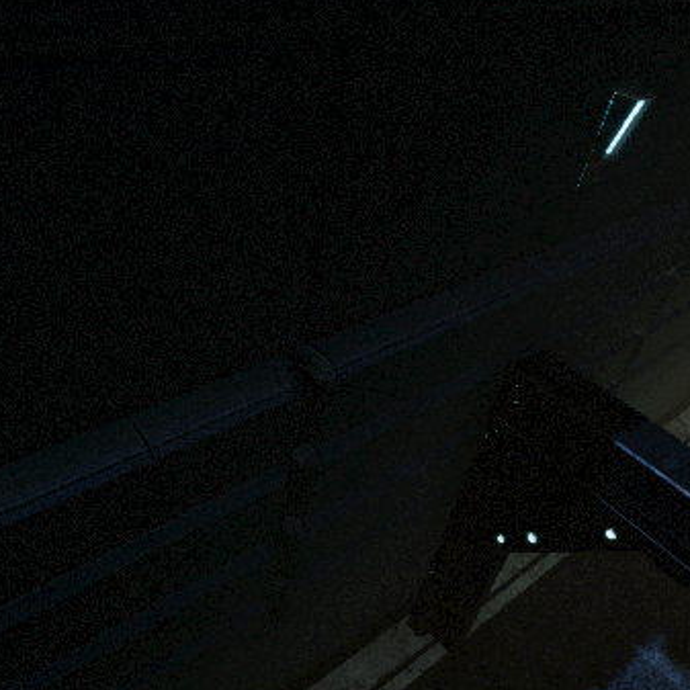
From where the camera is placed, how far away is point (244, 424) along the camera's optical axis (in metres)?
4.39

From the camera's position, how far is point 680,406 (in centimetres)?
1485

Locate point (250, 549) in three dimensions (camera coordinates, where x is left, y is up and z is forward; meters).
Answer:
(0.81, -1.70, 5.46)

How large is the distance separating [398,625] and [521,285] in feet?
19.4

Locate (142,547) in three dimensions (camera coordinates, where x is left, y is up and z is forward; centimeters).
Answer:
(143, -141, 449)

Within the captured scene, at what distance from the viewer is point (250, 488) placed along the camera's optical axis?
16.5ft

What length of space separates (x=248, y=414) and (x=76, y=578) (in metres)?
1.55

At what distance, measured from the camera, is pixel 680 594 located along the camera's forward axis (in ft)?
36.4

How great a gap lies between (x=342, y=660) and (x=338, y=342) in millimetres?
6033

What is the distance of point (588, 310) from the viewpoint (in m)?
7.41

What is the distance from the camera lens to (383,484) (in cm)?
657

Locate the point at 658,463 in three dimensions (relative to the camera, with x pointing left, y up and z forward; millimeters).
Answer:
(-2663, -1018, 6023)

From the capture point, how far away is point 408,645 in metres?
9.57

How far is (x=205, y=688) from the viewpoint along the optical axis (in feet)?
23.1

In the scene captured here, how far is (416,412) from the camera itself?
19.9ft
